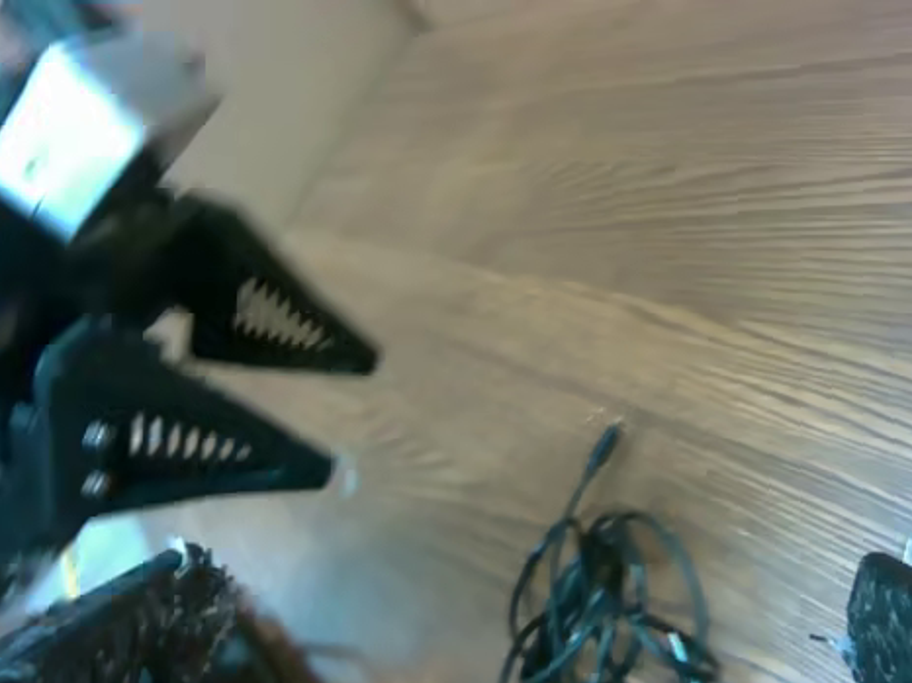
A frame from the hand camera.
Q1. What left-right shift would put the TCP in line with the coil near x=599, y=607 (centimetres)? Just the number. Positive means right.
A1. +3.0

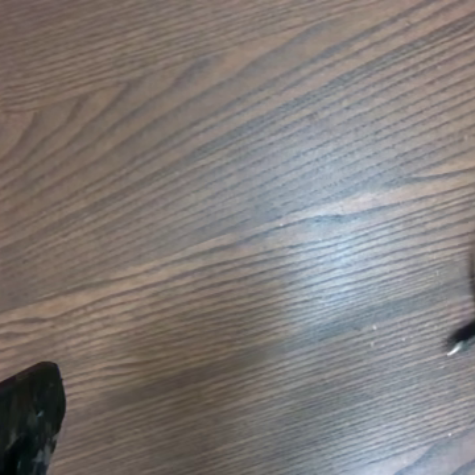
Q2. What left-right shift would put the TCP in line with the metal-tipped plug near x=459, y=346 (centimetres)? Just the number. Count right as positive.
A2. +11.4

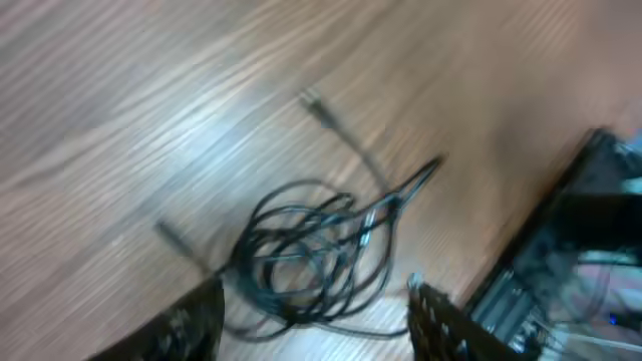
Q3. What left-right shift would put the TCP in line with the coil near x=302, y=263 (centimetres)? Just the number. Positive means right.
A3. -1.8

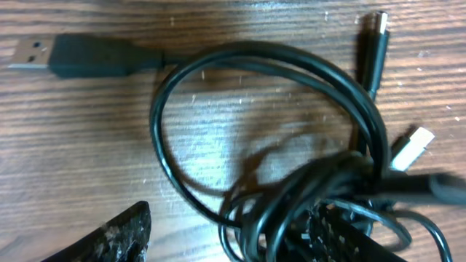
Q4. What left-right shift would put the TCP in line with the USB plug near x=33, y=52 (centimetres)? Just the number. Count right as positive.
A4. -7.4

